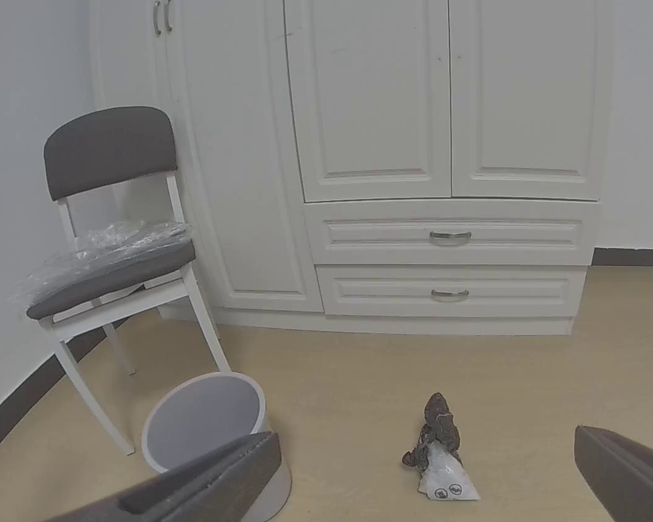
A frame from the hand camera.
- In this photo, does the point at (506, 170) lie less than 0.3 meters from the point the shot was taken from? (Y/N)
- N.
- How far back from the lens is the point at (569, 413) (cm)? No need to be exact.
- From where the picture was taken, the point at (569, 413) is about 56 centimeters away.
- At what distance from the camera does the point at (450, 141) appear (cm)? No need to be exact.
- The range from the camera to the point at (450, 141) is 71 centimeters.
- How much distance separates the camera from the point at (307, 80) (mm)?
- Seen from the camera, the point at (307, 80) lies at a depth of 766 millimeters.
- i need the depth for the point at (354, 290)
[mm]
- Seen from the camera, the point at (354, 290) lies at a depth of 971 millimeters.
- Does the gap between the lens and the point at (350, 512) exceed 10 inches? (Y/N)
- Y.
